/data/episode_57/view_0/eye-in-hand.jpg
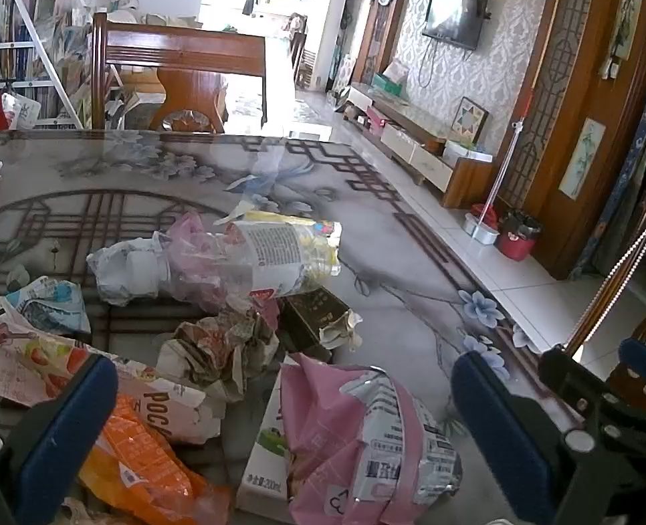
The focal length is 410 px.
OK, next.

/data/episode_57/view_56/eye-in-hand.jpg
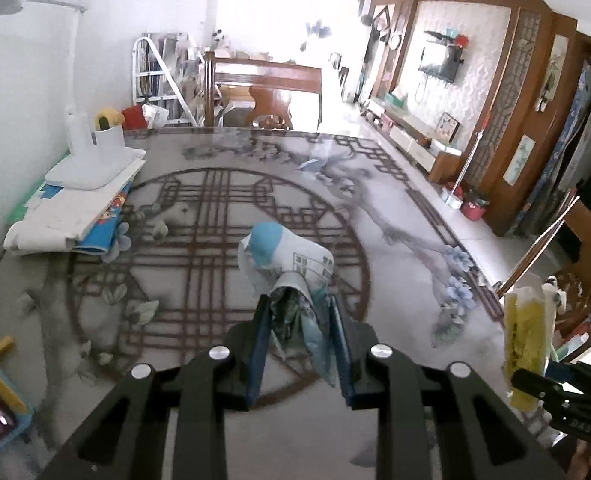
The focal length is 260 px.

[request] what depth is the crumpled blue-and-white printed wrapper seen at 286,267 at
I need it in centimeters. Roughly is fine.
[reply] 11
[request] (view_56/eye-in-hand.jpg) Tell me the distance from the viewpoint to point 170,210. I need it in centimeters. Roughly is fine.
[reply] 38
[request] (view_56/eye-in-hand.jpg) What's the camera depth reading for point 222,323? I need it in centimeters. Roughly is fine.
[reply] 26
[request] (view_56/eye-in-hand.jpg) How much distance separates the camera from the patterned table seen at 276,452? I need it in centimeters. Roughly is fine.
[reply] 17
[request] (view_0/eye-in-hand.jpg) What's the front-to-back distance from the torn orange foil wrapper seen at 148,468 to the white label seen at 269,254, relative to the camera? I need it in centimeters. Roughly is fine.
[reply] 16
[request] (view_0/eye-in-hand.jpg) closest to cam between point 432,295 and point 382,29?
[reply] point 432,295
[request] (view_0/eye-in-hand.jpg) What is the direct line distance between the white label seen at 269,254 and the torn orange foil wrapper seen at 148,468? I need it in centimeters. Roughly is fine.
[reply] 19
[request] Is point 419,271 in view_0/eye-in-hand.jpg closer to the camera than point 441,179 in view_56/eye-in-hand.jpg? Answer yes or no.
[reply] yes
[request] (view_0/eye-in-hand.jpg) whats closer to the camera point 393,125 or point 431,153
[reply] point 431,153
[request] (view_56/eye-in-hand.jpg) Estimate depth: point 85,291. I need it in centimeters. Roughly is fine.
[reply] 25
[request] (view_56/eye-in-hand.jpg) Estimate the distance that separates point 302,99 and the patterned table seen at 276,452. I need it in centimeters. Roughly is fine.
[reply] 79
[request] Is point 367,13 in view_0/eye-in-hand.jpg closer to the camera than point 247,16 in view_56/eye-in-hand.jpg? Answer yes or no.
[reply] no
